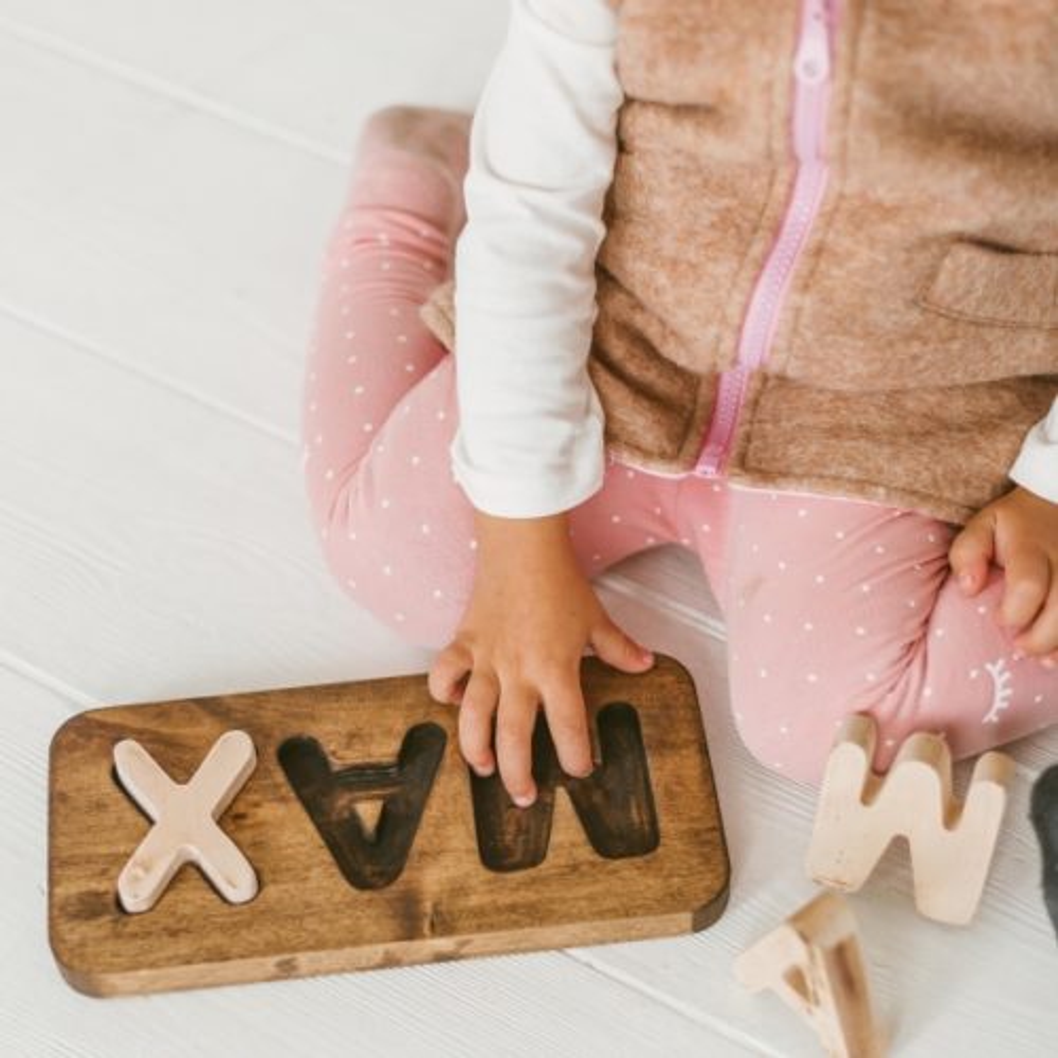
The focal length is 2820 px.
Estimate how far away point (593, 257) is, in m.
0.997
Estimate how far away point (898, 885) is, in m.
1.011
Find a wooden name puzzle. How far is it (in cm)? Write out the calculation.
Position in the image: (367, 832)
Edges: (49, 851), (716, 813)
Apparent span = √((716 − 49)² + (851 − 813)²) = 668 px
Physical span ≈ 23.8 cm
Distance from the camera = focal length × physical span / apparent span = 2820 × 23.8 / 668 = 100.5 cm
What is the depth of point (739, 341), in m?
1.000
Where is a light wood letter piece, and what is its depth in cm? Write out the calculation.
Position in the image: (910, 817)
Edges: (824, 786), (993, 851)
Apparent span = √((993 − 824)² + (851 − 786)²) = 181 px
Physical span ≈ 6.3 cm
Distance from the camera = focal length × physical span / apparent span = 2820 × 6.3 / 181 = 98.2 cm
